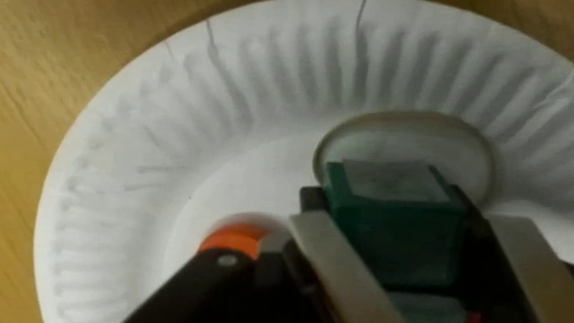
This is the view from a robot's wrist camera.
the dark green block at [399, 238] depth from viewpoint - 0.136 metres
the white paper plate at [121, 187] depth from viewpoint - 0.188 metres
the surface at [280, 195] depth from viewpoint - 0.186 metres
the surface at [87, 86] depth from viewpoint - 0.192 metres
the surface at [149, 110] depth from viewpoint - 0.176 metres
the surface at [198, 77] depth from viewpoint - 0.170 metres
